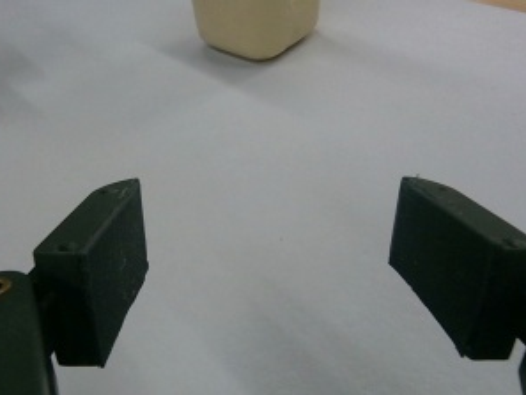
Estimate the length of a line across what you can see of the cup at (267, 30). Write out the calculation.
Actual size ~ 9.3 cm
Edge pixels: (199, 30), (312, 30)
Size in the image = 312 - 199 = 113 px
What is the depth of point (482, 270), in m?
0.075
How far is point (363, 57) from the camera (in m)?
0.300
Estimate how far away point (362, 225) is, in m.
0.193
